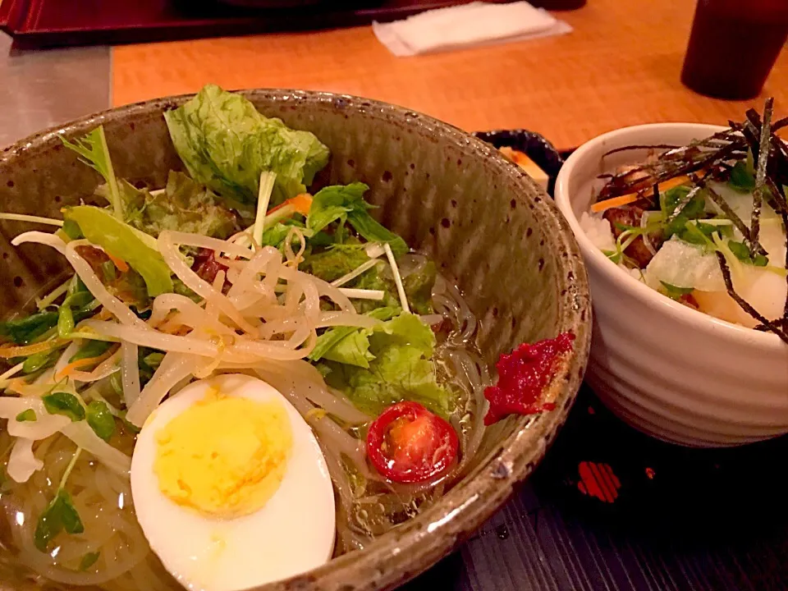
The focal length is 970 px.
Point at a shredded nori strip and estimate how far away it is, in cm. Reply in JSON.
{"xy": [761, 172], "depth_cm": 26.2}
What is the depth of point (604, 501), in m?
0.256
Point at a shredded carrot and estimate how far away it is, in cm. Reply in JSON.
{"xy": [636, 195], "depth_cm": 28.1}
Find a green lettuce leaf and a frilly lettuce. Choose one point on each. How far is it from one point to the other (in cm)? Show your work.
Green lettuce leaf: pixel (241, 147), depth ≈ 27.9 cm
Frilly lettuce: pixel (387, 367), depth ≈ 26.1 cm
Difference across the image ≈ 7.5 cm
Depth difference = 27.9 - 26.1 = 1.8 cm
Straight-line distance = √(difference across the image² + depth difference²) = √(7.5² + 1.8²) = 7.7 cm
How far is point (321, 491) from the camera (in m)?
0.238
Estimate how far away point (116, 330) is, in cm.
25.3
